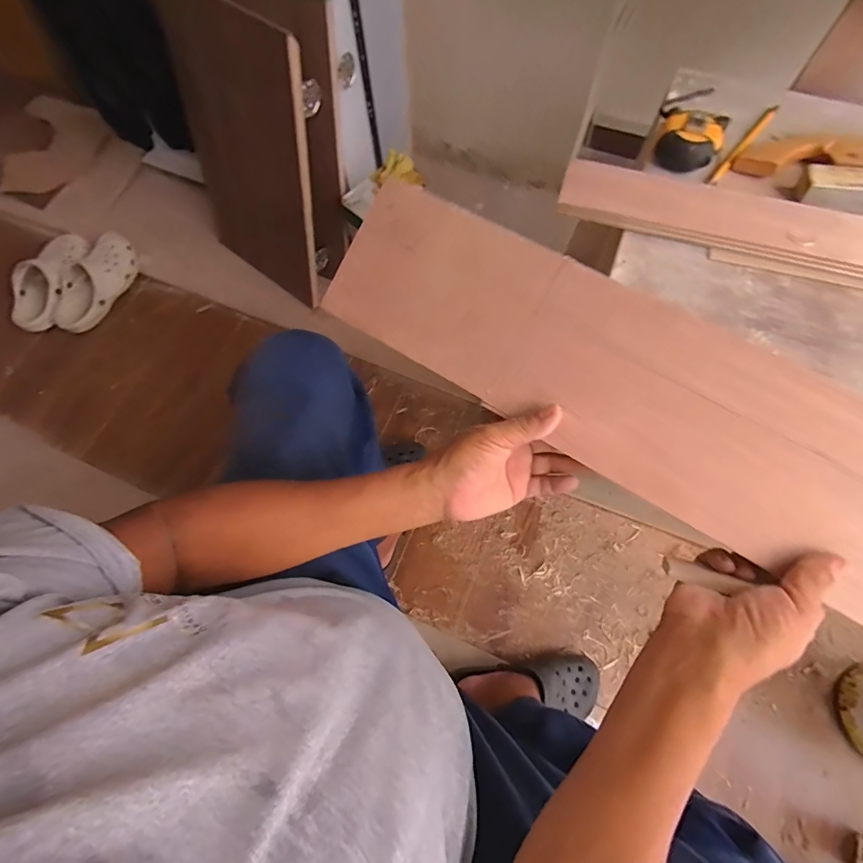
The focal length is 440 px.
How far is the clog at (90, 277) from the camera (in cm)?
106.0
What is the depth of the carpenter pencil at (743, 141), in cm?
56.3
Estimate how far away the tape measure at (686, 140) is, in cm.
54.3
